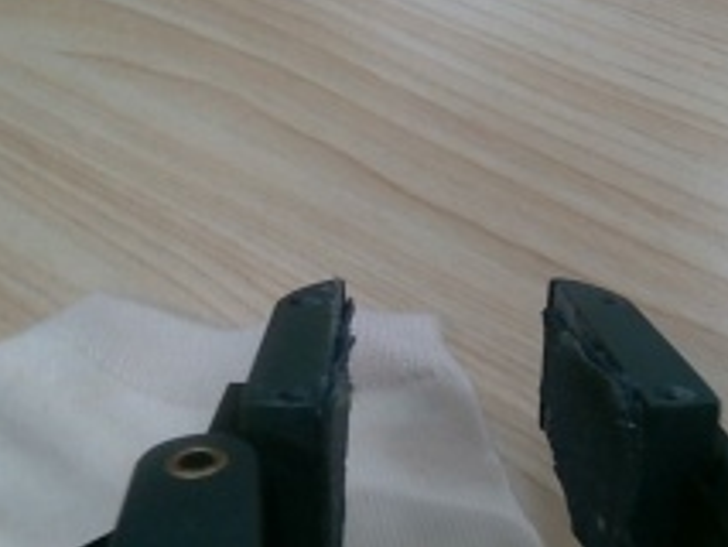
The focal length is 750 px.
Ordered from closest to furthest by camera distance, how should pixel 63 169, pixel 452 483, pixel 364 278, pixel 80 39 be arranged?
pixel 452 483 → pixel 364 278 → pixel 63 169 → pixel 80 39

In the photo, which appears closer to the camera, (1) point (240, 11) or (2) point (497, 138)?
(2) point (497, 138)

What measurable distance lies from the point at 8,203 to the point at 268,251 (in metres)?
0.062

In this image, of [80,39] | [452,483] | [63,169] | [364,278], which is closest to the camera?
[452,483]

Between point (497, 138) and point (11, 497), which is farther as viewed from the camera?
point (497, 138)

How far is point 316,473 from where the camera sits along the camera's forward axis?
0.235ft

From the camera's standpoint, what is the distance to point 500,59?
0.589 ft

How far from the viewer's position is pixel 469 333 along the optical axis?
13.7cm

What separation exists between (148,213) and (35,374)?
41mm

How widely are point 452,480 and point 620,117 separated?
0.092 m

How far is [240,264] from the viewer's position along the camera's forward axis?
152 mm

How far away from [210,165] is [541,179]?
0.073 meters

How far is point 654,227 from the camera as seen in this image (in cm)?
14.7

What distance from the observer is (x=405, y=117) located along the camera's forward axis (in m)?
0.171

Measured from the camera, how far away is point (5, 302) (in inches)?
5.99

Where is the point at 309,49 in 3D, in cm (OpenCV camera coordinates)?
(-1.3, -5.6, 18.8)

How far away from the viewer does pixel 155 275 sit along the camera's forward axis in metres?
0.152

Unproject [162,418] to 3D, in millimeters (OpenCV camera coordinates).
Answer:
(-36, 26, 132)

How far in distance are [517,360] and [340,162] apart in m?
0.061

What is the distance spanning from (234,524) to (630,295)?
101 mm

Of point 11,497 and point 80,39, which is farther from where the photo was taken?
point 80,39

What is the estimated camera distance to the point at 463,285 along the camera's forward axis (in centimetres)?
14.4

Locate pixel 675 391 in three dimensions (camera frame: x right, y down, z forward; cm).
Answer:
(3.1, 1.2, 7.3)
